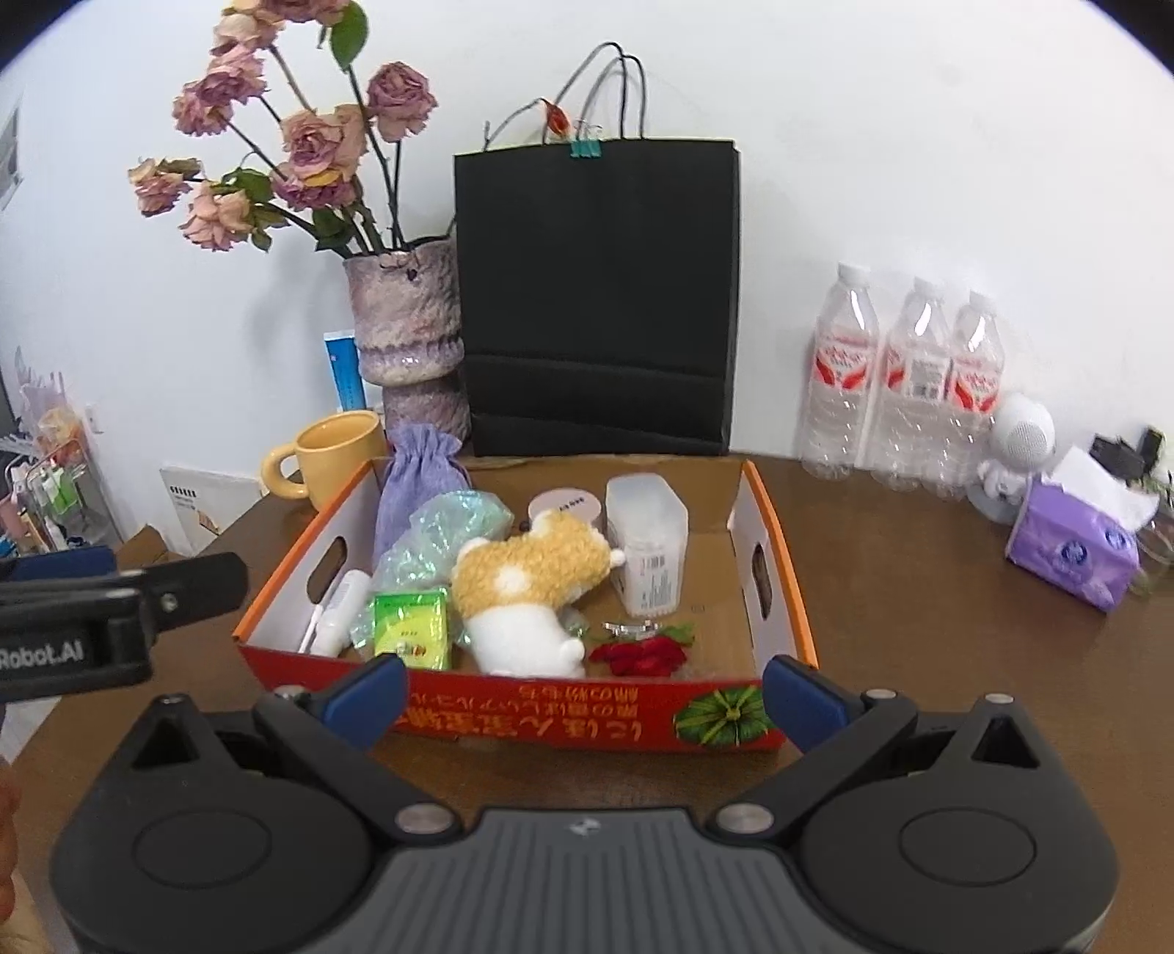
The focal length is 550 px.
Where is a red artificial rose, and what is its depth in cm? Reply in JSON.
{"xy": [646, 654], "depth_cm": 31.2}
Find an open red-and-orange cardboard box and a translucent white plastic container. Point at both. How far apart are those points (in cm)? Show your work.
Open red-and-orange cardboard box: pixel (778, 558), depth ≈ 32.4 cm
Translucent white plastic container: pixel (646, 544), depth ≈ 34.4 cm
Offset in the image plane ≈ 8.1 cm
Depth offset = 34.4 - 32.4 = 2.0 cm
Total distance = sqrt(offset in the image plane^2 + depth offset^2) = sqrt(8.1^2 + 2.0^2) = 8.3 cm
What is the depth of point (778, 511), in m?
0.50
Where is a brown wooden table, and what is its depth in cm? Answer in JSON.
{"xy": [918, 588], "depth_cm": 39.6}
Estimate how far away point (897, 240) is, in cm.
42.0
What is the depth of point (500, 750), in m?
0.30
